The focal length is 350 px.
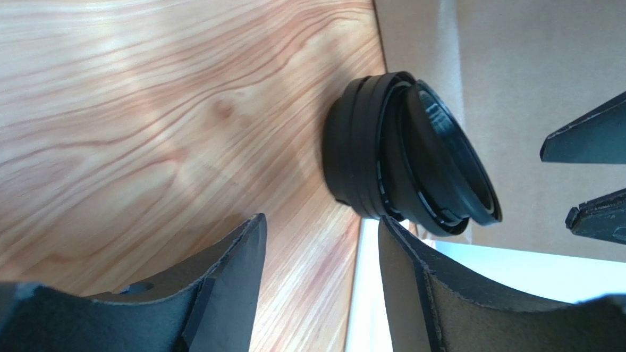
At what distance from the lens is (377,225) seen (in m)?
0.263

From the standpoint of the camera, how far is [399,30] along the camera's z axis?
0.271 metres

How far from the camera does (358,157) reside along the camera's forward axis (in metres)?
0.186

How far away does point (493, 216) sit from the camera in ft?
0.593

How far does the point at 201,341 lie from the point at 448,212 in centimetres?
13.9

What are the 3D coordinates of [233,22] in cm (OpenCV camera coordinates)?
(-3.2, -6.3, 14.3)

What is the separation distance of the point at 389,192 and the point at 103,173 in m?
0.131

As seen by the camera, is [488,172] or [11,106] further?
[488,172]

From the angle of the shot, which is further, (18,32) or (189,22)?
(189,22)

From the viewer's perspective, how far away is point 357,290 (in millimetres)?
240

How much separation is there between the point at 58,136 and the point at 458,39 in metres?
0.260

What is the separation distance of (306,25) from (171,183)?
118 millimetres

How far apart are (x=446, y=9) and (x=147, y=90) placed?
226 millimetres

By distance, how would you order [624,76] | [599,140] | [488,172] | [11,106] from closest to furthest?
[11,106] → [599,140] → [624,76] → [488,172]

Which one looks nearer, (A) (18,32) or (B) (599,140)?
(A) (18,32)

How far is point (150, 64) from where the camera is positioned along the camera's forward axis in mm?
112

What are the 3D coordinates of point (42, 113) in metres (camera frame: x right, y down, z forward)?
(-0.067, -0.016, 0.087)

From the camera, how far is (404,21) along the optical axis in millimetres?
266

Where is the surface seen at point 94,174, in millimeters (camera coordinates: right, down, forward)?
(-61, 0, 97)

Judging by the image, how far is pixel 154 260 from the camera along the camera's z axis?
113mm

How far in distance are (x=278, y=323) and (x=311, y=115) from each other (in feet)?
0.363

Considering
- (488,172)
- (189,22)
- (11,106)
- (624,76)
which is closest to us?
(11,106)

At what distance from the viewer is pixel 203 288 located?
7.5 centimetres
